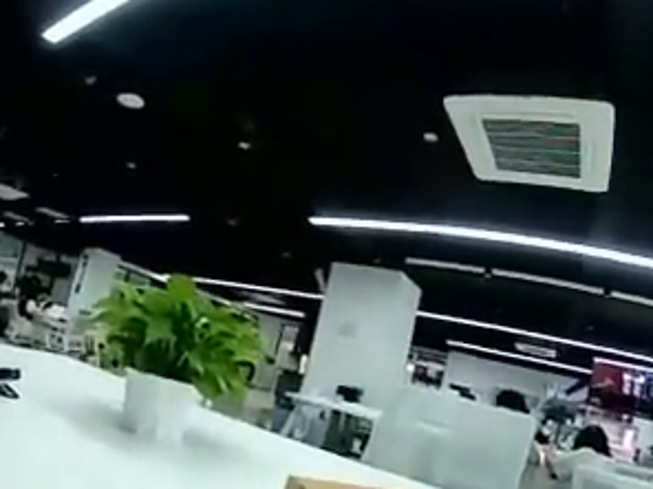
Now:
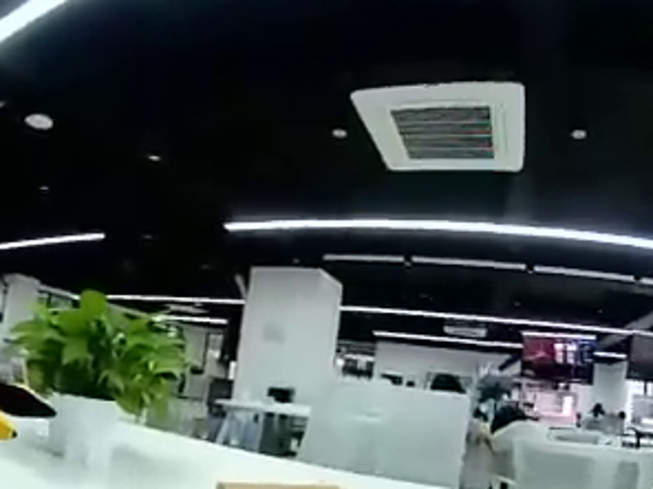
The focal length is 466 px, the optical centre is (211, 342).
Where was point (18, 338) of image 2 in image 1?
[101, 313]
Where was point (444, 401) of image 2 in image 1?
[506, 419]
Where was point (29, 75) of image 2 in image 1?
[123, 54]
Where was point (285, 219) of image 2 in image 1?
[370, 218]
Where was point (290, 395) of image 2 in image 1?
[358, 395]
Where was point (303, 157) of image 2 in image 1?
[392, 158]
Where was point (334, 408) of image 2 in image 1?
[400, 413]
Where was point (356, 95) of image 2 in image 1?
[449, 101]
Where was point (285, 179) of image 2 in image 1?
[373, 178]
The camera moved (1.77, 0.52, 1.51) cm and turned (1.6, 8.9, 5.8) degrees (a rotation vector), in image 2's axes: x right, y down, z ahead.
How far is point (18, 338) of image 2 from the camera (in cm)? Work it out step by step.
In image 1: (101, 313)
Lens distortion: too large to triangulate
Depth by eye ≈ 90.1 cm
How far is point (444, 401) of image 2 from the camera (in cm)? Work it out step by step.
In image 1: (506, 419)
Lens distortion: too large to triangulate
Depth by eye ≈ 114.8 cm
